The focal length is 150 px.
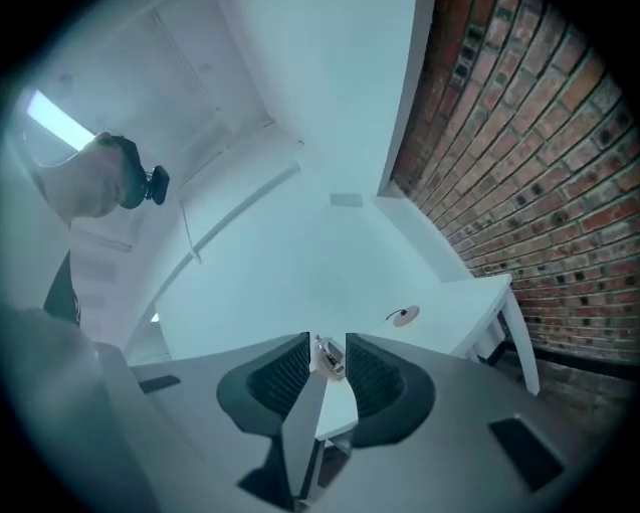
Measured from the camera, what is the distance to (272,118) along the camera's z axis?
4.312 ft

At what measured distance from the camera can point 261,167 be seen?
4.009 ft

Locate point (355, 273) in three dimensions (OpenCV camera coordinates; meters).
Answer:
(0.225, 0.106, 0.953)

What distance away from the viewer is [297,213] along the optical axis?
112.0 cm

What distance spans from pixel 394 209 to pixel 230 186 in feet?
4.620

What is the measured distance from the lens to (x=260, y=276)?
3.520ft

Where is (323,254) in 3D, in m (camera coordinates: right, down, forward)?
(0.020, -0.010, 1.018)

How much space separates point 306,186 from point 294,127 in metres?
0.595

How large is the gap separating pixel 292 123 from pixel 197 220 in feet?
4.188

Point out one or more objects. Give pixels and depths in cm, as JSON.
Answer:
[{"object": "distant kettle", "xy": [329, 359], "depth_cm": 58.9}]

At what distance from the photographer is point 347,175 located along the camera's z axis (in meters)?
0.941

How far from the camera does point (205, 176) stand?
1.369 m

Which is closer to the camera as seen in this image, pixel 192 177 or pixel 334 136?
pixel 334 136

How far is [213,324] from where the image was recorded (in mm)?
1072

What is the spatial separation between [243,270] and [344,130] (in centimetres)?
114.9

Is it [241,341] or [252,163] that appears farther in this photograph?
[252,163]

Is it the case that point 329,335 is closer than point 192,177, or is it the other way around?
point 329,335

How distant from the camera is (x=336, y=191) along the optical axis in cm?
93.2
